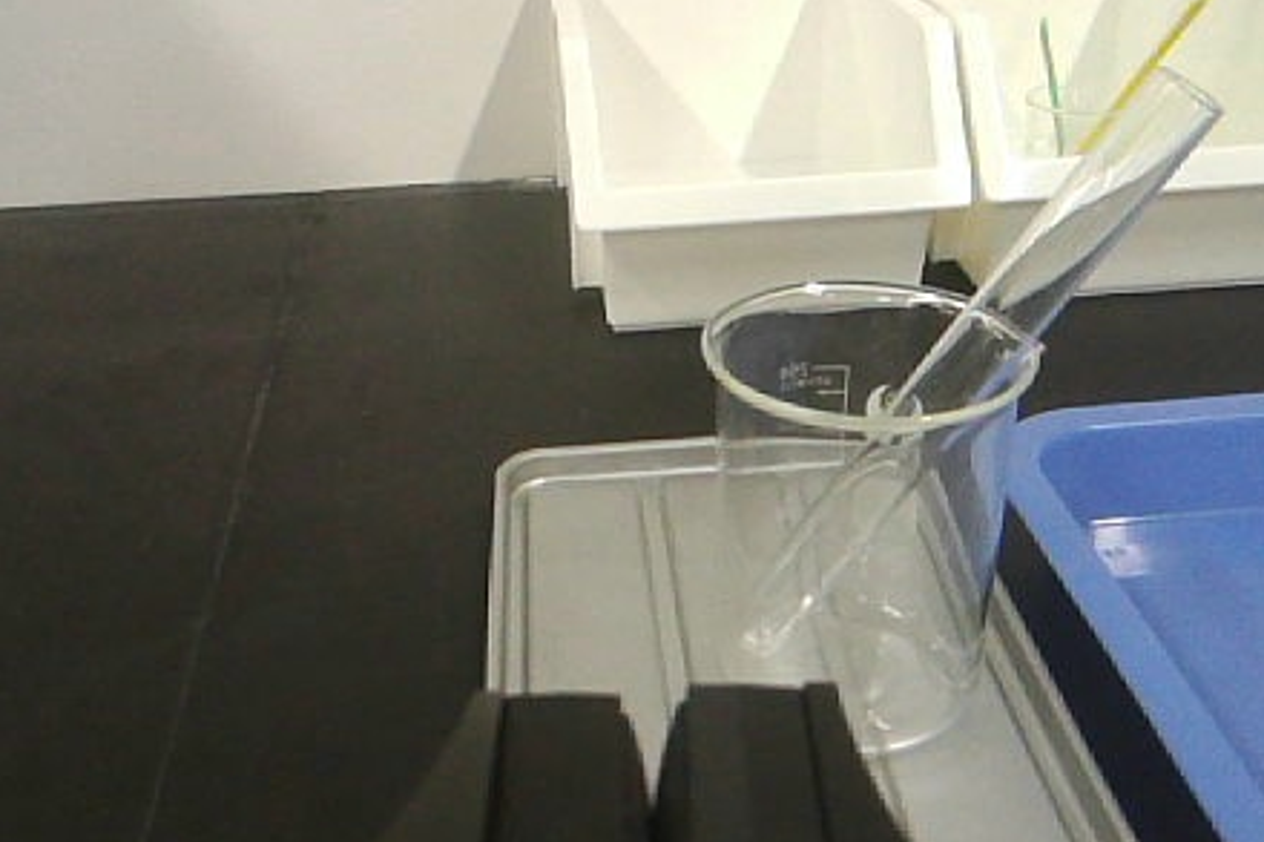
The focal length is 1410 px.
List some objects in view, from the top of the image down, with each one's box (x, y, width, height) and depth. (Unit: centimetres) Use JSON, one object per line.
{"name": "clear glass beaker", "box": [1023, 83, 86, 75], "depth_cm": 74.9}
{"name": "clear glass beaker", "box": [701, 284, 339, 469], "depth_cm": 32.2}

